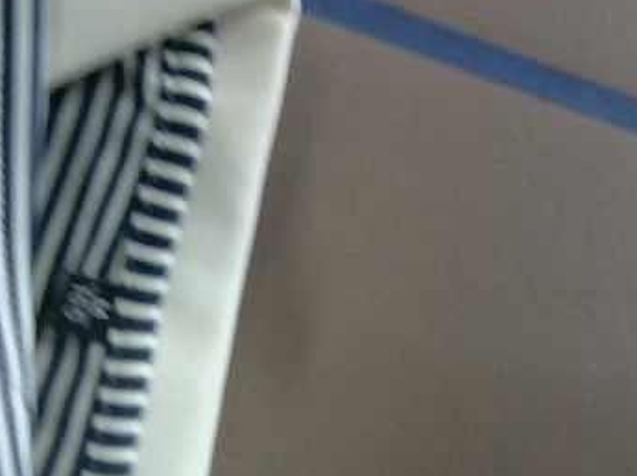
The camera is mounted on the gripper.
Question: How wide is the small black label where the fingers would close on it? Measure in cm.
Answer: 1.5

